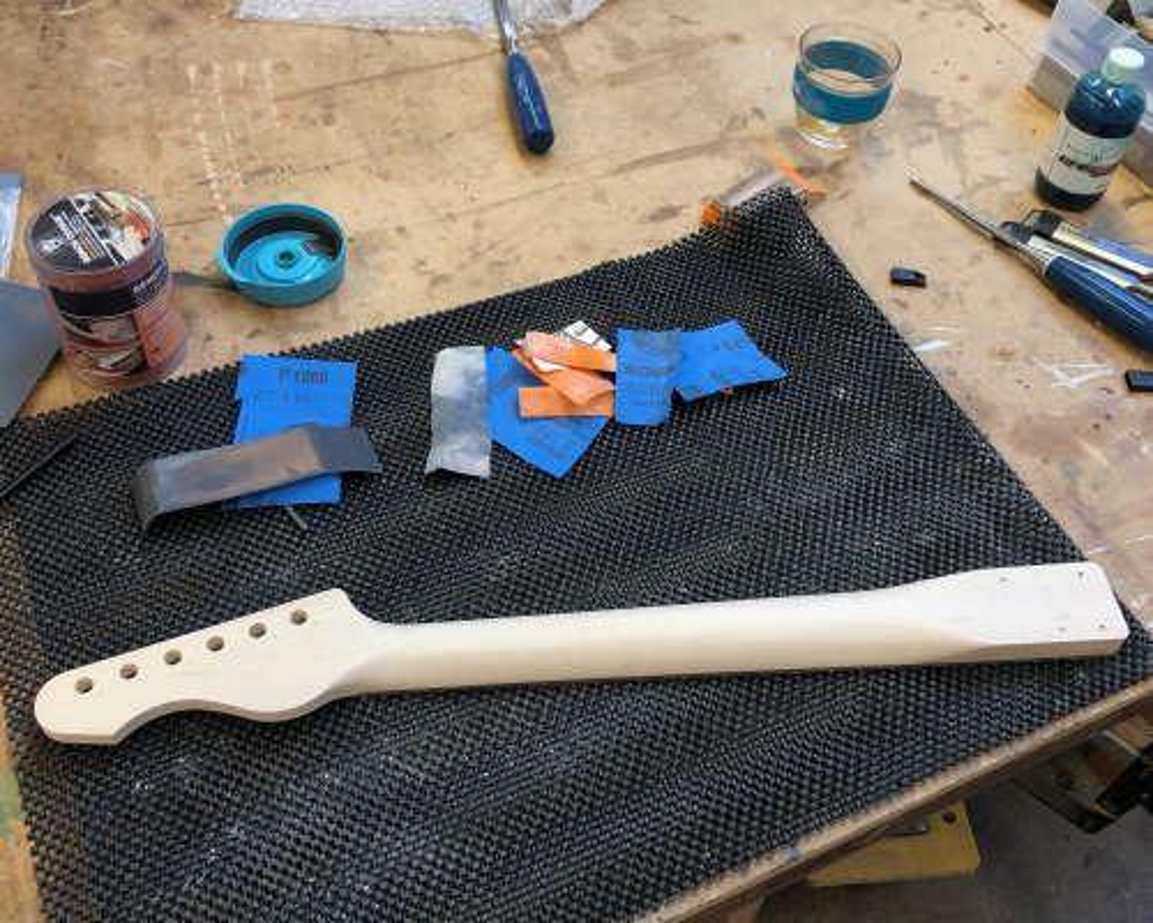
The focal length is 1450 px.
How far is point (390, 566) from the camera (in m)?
0.849
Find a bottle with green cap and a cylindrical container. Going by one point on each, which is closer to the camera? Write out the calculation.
Bottle with green cap: pixel (1094, 132), depth ≈ 101.1 cm
Cylindrical container: pixel (107, 287), depth ≈ 84.8 cm
Compare the depths: 84.8 < 101.1
Closer: cylindrical container
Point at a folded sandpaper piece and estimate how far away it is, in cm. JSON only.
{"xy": [250, 467], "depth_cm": 86.5}
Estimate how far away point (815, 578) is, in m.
0.847
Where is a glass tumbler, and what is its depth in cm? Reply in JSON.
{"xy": [842, 81], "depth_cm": 108.1}
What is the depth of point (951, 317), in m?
1.005
